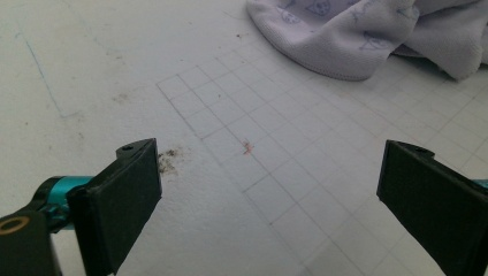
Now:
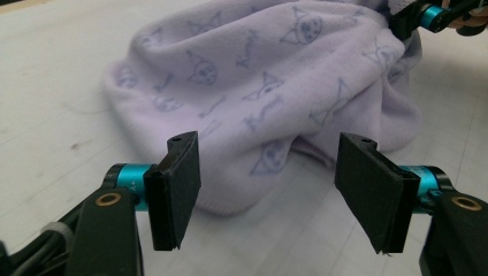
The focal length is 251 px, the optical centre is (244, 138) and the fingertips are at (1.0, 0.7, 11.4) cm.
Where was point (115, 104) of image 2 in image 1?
[253, 14]
